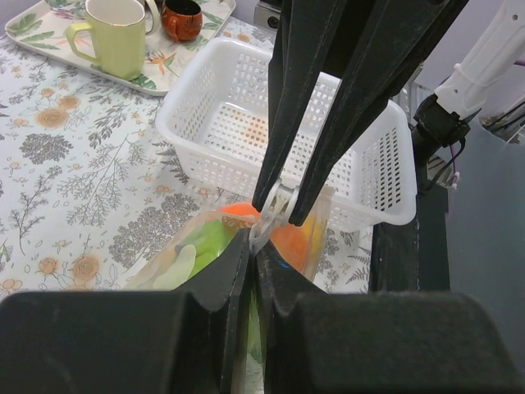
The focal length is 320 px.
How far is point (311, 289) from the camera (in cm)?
8.2
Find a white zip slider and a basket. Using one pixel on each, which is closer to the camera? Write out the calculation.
White zip slider: pixel (280, 204), depth ~ 11.2 cm
Basket: pixel (212, 116), depth ~ 55.1 cm
Depths: 11.2 < 55.1
Closer: white zip slider
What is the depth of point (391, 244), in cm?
50.7
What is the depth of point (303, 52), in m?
0.097
